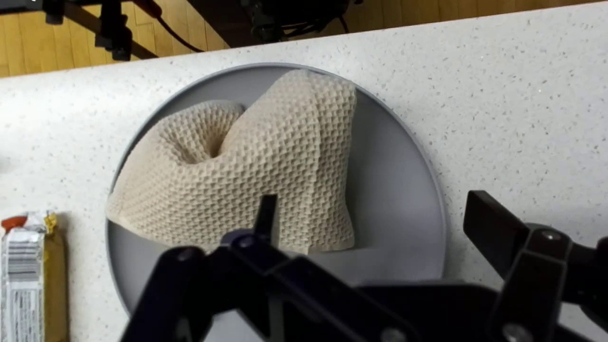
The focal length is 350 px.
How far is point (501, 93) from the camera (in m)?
0.278
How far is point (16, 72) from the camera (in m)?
1.145
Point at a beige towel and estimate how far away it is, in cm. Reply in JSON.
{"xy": [250, 150], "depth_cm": 21.9}
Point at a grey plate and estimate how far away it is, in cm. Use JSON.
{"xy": [393, 197], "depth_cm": 27.6}
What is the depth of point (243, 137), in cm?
22.5
